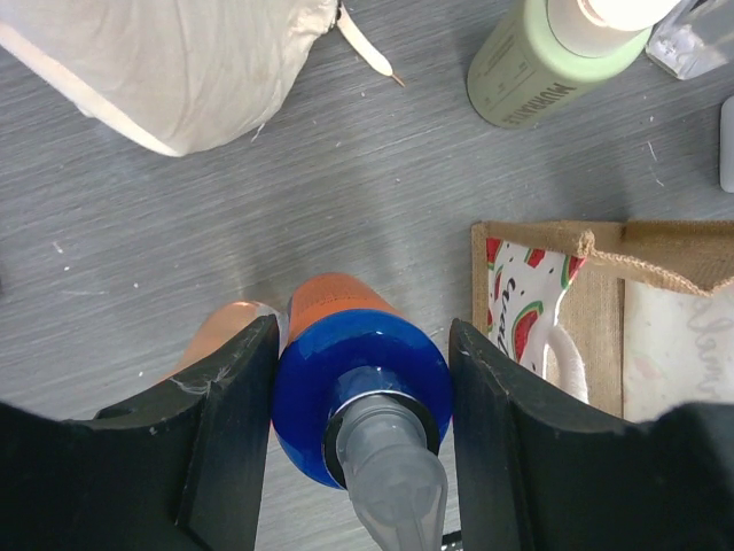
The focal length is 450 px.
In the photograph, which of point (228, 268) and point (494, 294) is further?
point (228, 268)

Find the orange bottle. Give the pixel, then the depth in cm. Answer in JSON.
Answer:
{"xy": [344, 302], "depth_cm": 14.4}

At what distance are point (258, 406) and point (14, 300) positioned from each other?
351 millimetres

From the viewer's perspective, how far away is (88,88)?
0.639ft

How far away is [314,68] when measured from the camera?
34.2cm

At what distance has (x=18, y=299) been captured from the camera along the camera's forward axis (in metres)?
0.356

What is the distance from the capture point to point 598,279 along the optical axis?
1.205 feet

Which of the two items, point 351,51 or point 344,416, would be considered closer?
point 344,416

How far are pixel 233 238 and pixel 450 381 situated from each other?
267 mm

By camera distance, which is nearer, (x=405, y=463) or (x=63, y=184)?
(x=405, y=463)

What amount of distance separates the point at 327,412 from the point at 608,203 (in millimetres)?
331

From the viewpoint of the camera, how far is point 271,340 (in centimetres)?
13.0

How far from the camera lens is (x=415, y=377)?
0.411 feet

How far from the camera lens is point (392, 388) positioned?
0.110 meters

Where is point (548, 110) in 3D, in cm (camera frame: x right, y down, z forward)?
(11.9, -10.9, 29.4)

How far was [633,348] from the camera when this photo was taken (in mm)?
358

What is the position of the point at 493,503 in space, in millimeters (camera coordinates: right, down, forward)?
(25, 45, 88)

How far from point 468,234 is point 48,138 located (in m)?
0.335
